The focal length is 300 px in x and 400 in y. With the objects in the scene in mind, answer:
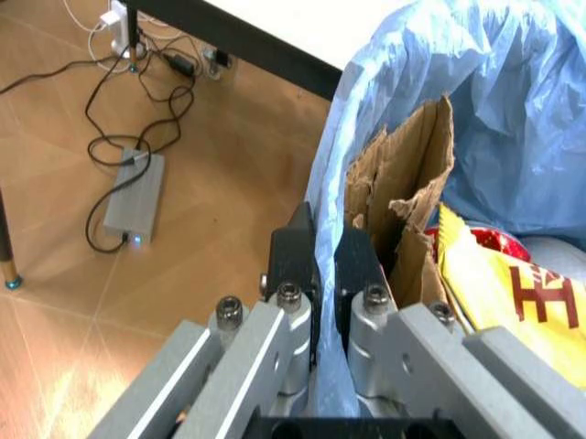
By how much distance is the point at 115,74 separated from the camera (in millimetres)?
1208

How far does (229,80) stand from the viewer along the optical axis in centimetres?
143.0

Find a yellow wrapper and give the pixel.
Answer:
(504,293)

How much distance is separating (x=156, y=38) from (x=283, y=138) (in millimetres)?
679

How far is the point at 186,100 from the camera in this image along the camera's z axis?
1283 mm

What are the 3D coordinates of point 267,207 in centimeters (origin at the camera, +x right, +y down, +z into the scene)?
(-8.8, -4.4, 119.4)

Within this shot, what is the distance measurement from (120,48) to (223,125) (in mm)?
469

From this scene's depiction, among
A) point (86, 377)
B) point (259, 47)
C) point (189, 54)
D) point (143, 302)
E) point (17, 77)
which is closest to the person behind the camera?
point (259, 47)

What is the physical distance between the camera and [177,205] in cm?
106.0

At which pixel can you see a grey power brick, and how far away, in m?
[135, 195], 0.981 m

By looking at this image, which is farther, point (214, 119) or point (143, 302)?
point (214, 119)

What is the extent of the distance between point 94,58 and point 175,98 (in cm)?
32.9

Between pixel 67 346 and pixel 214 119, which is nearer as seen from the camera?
pixel 67 346

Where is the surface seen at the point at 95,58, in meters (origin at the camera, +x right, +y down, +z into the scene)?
(-0.793, -0.499, 1.202)

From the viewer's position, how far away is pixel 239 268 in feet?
3.414

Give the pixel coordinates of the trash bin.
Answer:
[476,111]

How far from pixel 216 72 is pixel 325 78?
46.64 inches

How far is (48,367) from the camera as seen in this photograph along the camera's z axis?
0.753 metres

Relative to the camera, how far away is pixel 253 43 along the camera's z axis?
31.2cm

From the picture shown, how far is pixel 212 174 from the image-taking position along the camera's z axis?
1.168 metres
